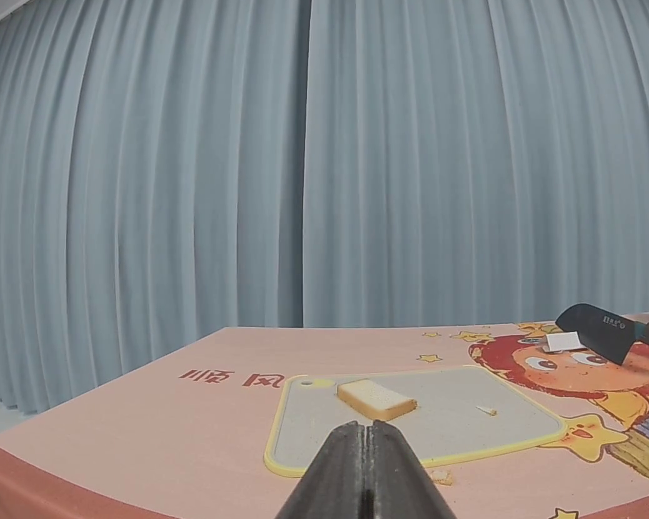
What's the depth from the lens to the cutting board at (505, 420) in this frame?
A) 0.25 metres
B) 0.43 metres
A)
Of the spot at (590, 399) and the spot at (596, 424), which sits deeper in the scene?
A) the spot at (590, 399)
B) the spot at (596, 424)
A)
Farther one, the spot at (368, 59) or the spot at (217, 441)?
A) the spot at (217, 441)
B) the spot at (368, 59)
B)
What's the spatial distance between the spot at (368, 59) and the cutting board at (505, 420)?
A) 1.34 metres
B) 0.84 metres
A)
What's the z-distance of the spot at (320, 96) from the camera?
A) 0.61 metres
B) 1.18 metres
B)
